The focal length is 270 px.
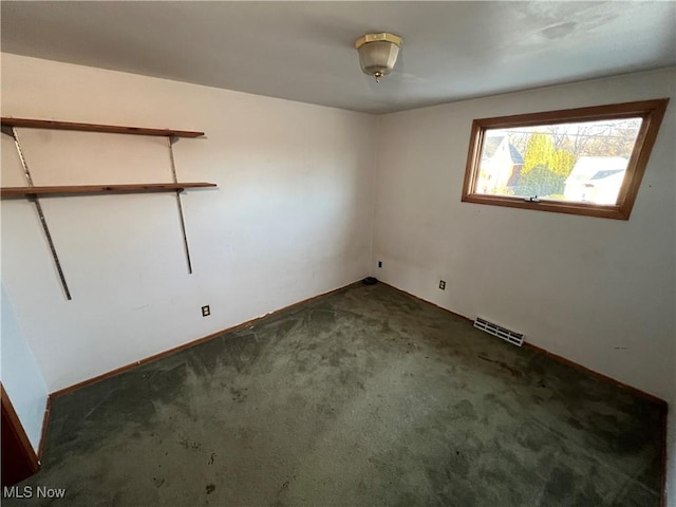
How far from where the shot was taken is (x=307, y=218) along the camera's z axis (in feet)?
10.4

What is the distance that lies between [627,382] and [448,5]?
2.83 m

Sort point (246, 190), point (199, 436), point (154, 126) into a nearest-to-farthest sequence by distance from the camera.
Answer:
point (199, 436), point (154, 126), point (246, 190)

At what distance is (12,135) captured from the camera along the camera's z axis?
1603mm

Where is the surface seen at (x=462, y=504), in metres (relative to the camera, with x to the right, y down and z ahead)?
(0.63, 1.27, 1.38)

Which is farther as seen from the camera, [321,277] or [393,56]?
[321,277]

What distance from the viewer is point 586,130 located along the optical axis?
2090 millimetres

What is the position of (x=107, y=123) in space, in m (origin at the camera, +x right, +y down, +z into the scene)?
(-1.57, -0.89, 1.87)

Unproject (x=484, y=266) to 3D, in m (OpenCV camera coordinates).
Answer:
(1.50, 0.14, 2.81)

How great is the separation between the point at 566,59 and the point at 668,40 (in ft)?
1.27

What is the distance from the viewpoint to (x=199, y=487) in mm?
1449

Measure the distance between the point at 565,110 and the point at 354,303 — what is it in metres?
2.65

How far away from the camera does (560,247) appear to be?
229cm

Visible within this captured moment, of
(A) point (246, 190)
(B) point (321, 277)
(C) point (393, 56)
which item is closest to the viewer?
(C) point (393, 56)

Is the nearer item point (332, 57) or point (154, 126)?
point (332, 57)

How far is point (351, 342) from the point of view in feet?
8.68

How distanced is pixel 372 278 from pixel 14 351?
340cm

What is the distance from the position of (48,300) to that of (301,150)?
7.77ft

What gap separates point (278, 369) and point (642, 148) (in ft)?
10.1

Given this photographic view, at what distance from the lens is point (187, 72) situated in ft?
6.15

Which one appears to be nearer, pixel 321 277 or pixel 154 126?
pixel 154 126

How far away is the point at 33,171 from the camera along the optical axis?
1692 millimetres

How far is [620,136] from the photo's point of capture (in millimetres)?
1958
